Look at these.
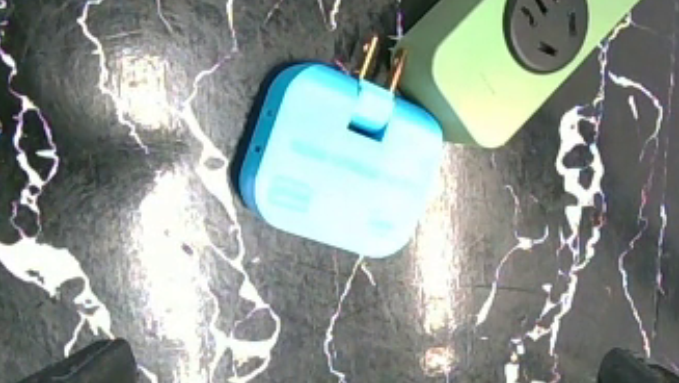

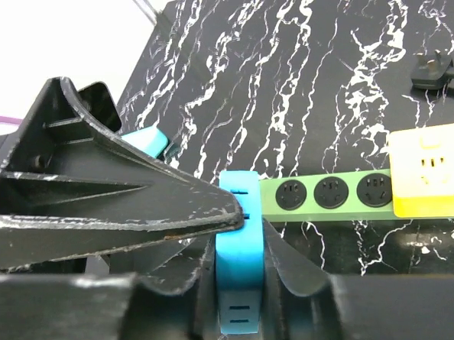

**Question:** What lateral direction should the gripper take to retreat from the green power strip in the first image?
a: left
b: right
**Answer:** a

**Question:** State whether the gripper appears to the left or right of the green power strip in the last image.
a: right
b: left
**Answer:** b

